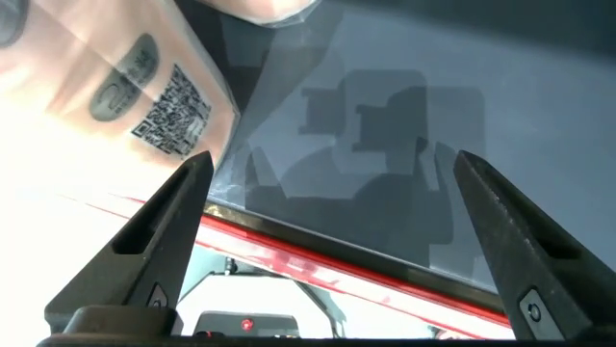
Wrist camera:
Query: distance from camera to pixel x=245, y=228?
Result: 7.2in, roughly.
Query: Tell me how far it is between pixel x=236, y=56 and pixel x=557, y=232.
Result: My estimate is 7.3in.
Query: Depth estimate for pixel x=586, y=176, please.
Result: About 7.3in.
